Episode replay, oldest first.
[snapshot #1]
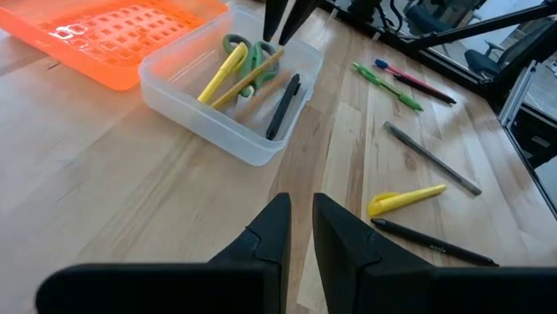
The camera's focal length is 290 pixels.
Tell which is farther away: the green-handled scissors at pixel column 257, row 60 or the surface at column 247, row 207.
The green-handled scissors at pixel column 257, row 60
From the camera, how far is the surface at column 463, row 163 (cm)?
Approx. 41.6 centimeters
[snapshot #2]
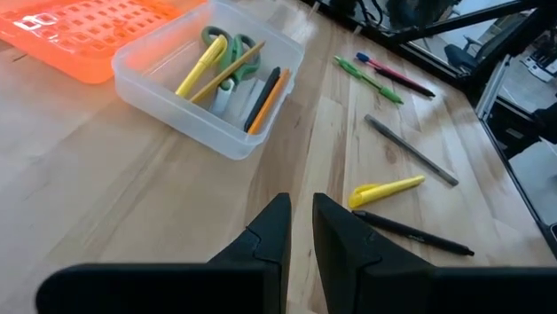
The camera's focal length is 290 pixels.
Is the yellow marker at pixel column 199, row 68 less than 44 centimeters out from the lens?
Yep
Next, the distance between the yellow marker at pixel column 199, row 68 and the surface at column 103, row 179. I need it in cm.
Approx. 14.5 centimeters
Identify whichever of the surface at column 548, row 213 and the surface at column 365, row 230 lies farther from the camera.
The surface at column 548, row 213
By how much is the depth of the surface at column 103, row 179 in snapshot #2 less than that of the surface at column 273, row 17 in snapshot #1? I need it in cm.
4.8 centimeters
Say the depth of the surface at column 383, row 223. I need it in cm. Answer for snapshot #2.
Approx. 27.0 centimeters
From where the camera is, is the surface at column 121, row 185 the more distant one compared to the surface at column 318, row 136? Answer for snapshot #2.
Nope
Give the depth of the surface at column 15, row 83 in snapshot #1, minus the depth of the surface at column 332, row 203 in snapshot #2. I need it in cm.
12.1 centimeters
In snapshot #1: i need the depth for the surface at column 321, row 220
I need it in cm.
Approx. 8.8 centimeters
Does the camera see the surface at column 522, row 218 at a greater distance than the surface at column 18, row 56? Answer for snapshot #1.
Yep
